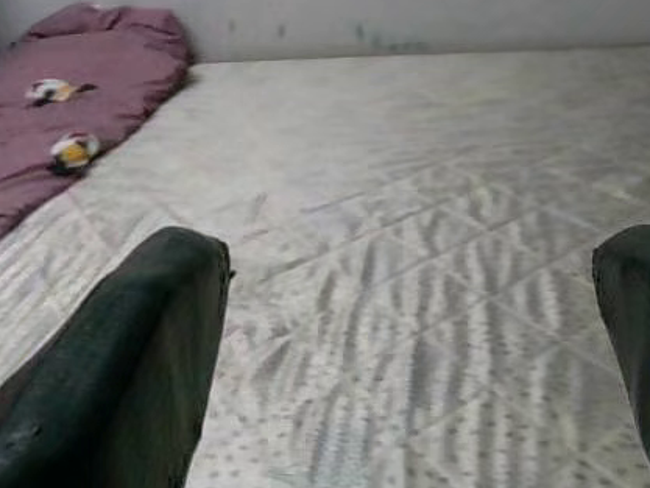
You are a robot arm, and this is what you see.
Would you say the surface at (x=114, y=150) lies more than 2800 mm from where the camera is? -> No
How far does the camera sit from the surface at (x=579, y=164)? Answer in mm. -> About 875 mm
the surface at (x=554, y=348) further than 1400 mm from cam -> No
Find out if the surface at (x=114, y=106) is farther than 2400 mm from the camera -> No
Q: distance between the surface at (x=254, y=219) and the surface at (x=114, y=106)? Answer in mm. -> About 515 mm
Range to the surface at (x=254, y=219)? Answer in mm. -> About 869 mm
